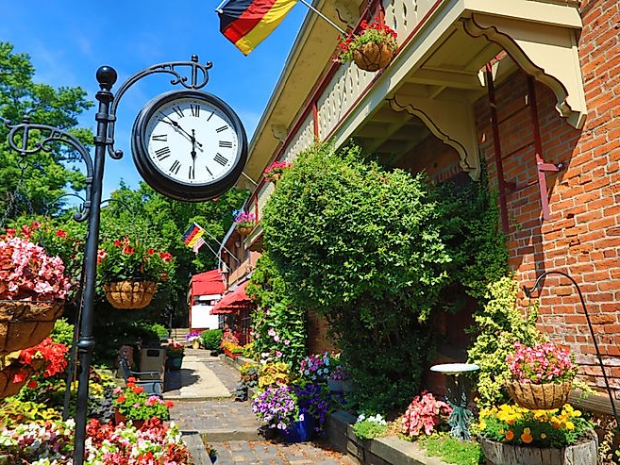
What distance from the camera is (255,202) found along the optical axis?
16.1m

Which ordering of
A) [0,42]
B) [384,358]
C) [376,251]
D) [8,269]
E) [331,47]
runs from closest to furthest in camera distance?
[8,269]
[376,251]
[384,358]
[331,47]
[0,42]

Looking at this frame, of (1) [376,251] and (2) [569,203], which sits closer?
(2) [569,203]

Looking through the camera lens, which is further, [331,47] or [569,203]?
[331,47]

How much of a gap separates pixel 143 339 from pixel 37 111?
14.6 meters

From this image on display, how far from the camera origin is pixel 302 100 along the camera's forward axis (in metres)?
15.0

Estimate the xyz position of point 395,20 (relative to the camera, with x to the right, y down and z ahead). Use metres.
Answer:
(1.02, -2.53, 5.74)

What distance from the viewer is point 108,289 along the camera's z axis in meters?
4.64

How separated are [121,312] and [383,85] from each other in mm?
8912

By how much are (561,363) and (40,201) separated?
20778 mm

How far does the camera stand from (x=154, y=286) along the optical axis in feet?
15.7

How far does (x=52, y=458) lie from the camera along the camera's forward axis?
14.1 feet

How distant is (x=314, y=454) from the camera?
279 inches

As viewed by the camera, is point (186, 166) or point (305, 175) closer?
point (186, 166)

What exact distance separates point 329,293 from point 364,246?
29.7 inches

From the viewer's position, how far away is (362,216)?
18.5 ft

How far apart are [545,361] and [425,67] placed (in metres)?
3.46

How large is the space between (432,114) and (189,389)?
10118 millimetres

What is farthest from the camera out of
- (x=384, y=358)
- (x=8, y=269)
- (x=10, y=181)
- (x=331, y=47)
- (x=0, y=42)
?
(x=0, y=42)

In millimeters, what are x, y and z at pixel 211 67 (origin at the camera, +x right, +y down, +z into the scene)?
(-694, -1164, 3321)

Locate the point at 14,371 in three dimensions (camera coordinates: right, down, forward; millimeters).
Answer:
(-2423, 1138, 3771)

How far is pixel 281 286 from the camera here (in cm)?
1146

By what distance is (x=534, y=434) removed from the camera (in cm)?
405
